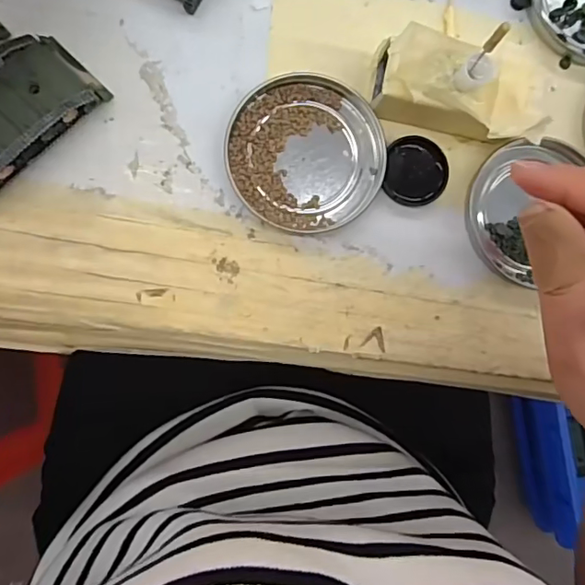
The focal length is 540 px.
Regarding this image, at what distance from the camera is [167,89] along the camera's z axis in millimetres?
262

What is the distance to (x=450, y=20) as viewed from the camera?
27.6 cm

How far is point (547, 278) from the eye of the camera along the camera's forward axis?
0.185m

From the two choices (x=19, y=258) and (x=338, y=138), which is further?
(x=338, y=138)

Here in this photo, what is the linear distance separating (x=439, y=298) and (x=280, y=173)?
105 millimetres

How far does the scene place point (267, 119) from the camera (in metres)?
0.265

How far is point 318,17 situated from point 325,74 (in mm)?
32

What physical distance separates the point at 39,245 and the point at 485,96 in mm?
221

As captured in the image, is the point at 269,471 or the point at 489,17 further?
the point at 269,471

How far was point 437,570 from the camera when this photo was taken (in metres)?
0.228

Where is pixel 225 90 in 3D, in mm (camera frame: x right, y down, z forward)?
(-34, -103, 266)

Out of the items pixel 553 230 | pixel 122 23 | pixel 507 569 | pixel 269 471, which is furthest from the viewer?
pixel 269 471

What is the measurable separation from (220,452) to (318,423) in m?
0.069

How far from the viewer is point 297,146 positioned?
0.883 ft

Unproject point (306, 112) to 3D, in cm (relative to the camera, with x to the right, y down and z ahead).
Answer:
(0.7, -9.3, 26.7)

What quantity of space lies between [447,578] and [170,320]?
160 mm

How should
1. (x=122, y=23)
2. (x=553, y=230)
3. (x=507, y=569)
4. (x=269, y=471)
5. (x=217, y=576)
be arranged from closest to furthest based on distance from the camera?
(x=553, y=230), (x=217, y=576), (x=507, y=569), (x=122, y=23), (x=269, y=471)

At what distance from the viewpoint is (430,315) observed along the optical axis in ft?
0.915

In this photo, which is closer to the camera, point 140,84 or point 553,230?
point 553,230

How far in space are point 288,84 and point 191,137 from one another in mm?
57

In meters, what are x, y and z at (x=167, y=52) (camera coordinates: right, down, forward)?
(-0.064, -0.122, 0.262)

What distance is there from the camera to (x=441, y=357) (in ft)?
0.912

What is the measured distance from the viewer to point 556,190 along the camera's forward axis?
7.09 inches
